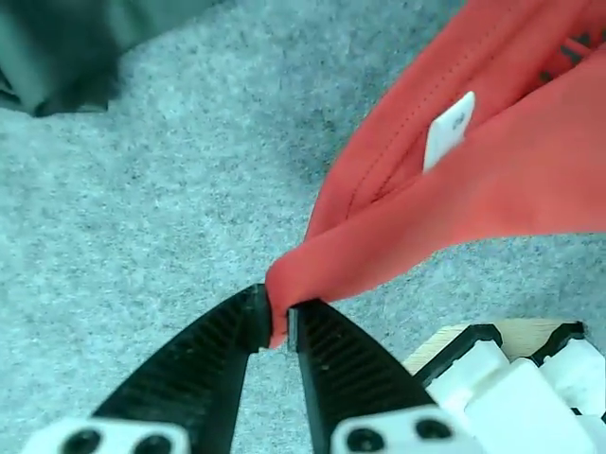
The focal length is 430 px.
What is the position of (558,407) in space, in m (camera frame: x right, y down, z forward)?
(0.120, 0.083, 0.194)

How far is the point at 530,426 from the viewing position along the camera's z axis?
0.196 meters

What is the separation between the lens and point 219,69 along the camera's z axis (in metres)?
0.137

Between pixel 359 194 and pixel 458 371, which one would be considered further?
pixel 458 371

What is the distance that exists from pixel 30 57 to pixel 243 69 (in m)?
0.059

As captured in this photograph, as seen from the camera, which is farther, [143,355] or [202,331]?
[143,355]

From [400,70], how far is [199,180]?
79mm

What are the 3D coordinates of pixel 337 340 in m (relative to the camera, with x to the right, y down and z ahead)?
(0.011, 0.029, 0.106)

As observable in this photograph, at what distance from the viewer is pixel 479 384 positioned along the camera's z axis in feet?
0.692

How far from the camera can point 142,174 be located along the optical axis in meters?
0.151

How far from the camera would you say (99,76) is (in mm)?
125

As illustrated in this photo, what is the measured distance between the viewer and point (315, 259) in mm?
136

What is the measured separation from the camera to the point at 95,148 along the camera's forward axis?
0.473 ft

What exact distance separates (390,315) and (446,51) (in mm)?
115

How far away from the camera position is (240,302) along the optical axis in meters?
0.123

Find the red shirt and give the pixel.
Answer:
(454,207)

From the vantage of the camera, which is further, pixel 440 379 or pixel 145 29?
pixel 440 379

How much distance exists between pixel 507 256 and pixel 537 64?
0.290 ft
